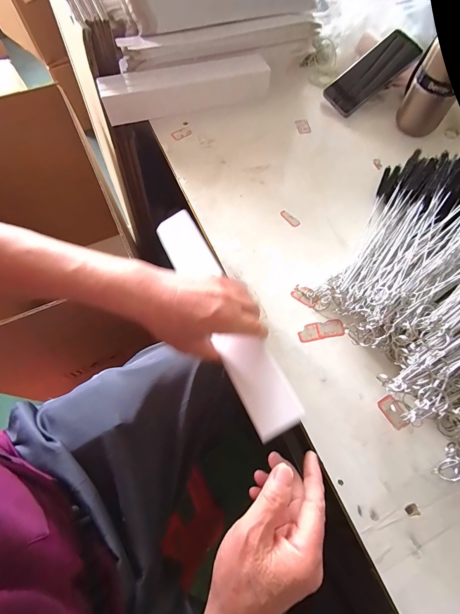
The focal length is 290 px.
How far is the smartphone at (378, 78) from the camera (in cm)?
54.2
